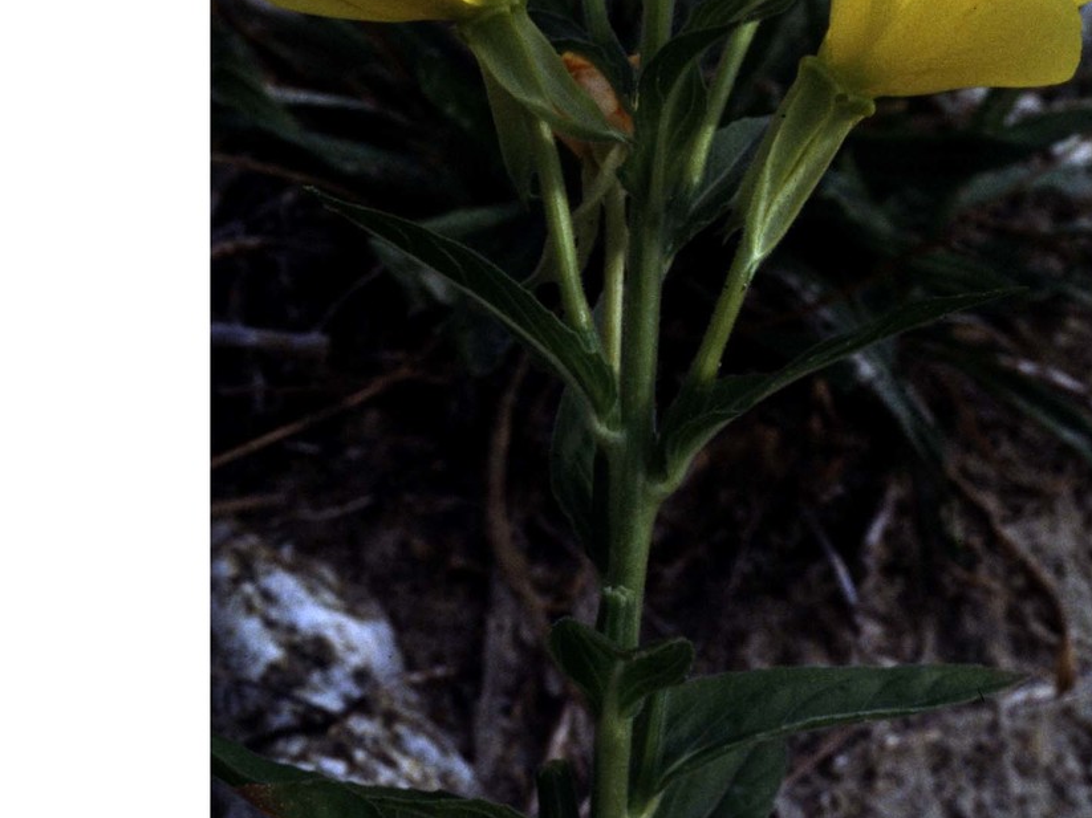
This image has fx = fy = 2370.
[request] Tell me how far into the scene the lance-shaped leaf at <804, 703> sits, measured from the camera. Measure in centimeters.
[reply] 31.2 centimeters
